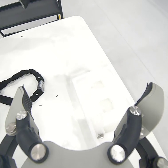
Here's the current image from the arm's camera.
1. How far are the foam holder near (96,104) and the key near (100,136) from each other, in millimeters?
Close to 118 millimeters.
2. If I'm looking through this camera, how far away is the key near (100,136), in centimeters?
Estimated at 38.7 centimeters.
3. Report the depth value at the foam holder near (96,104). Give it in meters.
0.434 meters.
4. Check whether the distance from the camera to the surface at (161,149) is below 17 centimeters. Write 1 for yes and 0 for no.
0
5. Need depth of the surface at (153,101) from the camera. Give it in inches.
Close to 3.2 inches.
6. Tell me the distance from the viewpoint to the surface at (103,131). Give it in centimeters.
Its depth is about 39.6 centimeters.
